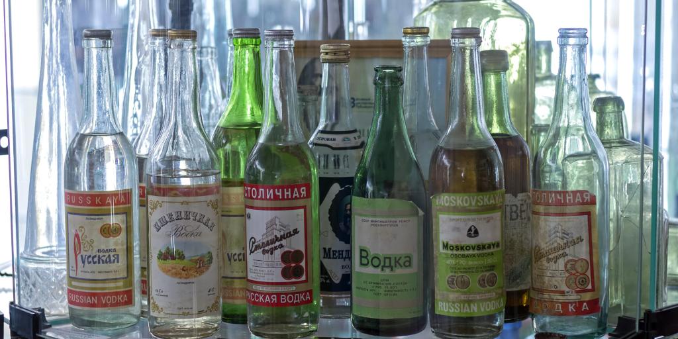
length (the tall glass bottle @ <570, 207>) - 30.2 centimetres
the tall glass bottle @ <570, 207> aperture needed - 7.5 centimetres
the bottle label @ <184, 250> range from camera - 116.1 centimetres
